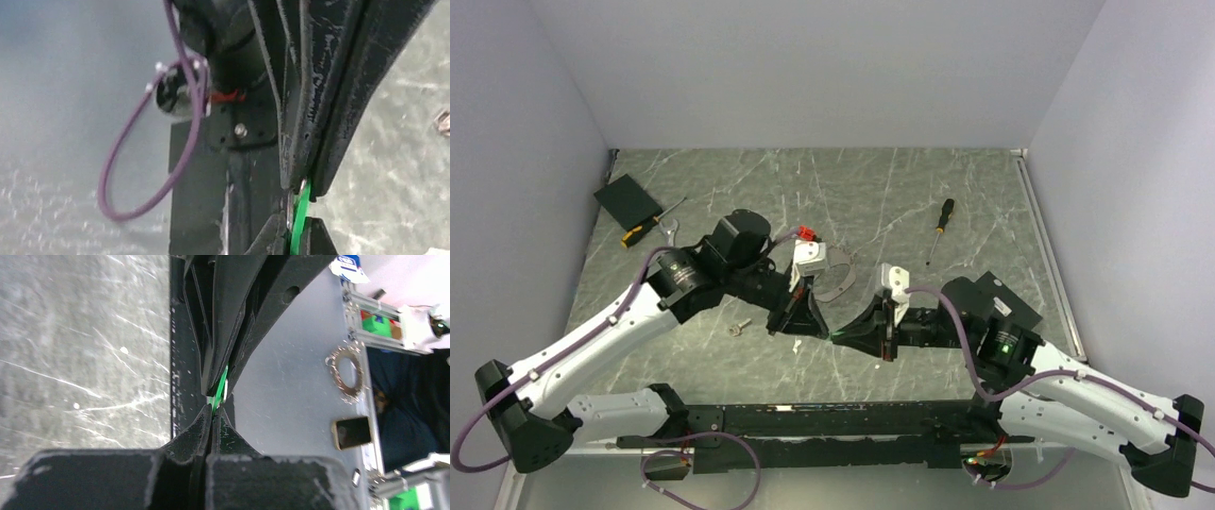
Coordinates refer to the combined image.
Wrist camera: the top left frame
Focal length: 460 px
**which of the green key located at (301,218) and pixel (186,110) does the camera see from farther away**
pixel (186,110)

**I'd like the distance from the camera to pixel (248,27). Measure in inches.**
~17.3 in

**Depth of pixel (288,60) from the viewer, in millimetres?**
~150 mm

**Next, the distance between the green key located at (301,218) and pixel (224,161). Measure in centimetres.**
~34.5 cm

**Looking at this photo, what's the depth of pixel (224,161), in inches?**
~18.7 in

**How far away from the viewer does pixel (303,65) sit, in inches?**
~4.8 in

